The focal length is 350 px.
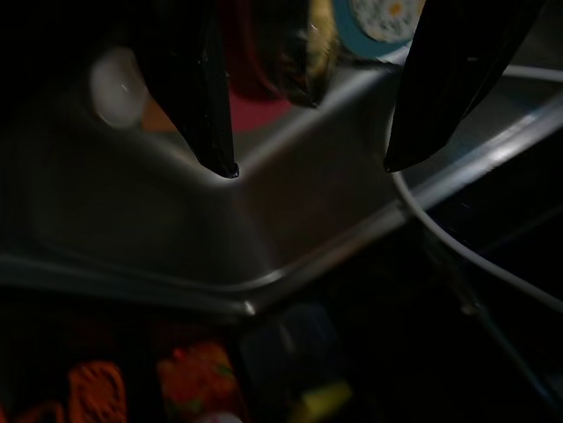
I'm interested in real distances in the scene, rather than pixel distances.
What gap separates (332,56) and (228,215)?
0.262 metres

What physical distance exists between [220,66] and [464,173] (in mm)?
421

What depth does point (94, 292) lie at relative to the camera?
0.291 metres

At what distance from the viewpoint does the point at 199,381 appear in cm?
42.2

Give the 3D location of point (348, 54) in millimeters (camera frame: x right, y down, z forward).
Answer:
(78, -186, 400)

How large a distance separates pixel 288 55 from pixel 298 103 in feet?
0.179

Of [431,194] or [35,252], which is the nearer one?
[35,252]

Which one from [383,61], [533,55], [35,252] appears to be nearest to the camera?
[35,252]

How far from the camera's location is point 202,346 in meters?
0.446

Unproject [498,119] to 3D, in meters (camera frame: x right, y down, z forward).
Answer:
(0.261, -0.116, 0.416)

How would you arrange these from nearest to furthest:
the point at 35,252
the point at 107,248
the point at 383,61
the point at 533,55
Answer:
the point at 35,252 → the point at 107,248 → the point at 533,55 → the point at 383,61

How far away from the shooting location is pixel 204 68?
72 mm

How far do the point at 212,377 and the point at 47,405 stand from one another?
0.172 meters

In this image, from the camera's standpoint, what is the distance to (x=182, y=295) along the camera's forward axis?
380mm

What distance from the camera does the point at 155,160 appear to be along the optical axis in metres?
0.434

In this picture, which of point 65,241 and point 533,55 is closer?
point 65,241

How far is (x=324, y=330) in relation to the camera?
493 millimetres

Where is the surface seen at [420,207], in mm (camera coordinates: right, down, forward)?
(175, -11, 437)

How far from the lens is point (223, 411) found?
408 mm

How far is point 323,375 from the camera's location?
17.89 inches

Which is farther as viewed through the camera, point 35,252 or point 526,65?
point 526,65

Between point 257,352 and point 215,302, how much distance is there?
0.123 meters
